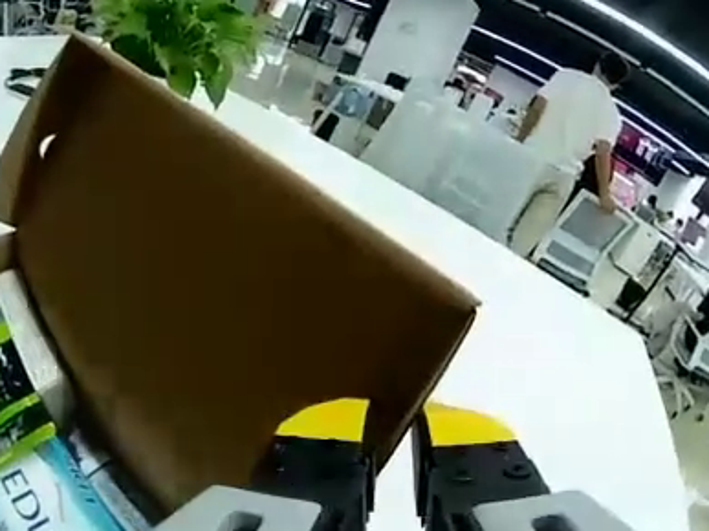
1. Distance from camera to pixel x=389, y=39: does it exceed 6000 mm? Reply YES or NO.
NO
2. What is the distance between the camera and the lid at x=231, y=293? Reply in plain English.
I'd estimate 157 mm.
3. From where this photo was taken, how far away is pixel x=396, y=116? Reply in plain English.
1041 mm.
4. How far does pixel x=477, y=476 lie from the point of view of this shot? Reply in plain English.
Close to 72 mm.
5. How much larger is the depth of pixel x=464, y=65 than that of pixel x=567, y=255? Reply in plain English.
I'd say 2623 mm.
